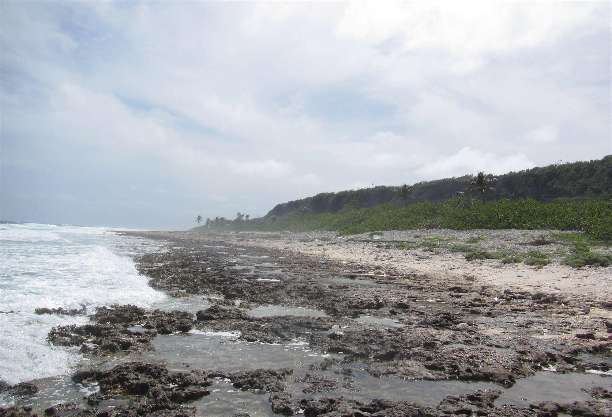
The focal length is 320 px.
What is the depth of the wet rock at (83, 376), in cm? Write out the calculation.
Opposite edges: (71, 376), (92, 376)
Actual span ≈ 29.9 cm
Span in the image = 92 - 71 = 21 px
Depth = focal length * actual span / span in the image = 320 * 29.9 / 21 = 455.6 cm
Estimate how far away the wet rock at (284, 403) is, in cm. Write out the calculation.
Opposite edges: (269, 401), (300, 401)
Actual span ≈ 38.0 cm
Span in the image = 300 - 269 = 31 px
Depth = focal length * actual span / span in the image = 320 * 38.0 / 31 = 392.3 cm
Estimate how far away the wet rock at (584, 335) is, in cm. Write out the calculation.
Opposite edges: (575, 335), (594, 335)
Actual span ≈ 38.2 cm
Span in the image = 594 - 575 = 19 px
Depth = focal length * actual span / span in the image = 320 * 38.2 / 19 = 643.4 cm
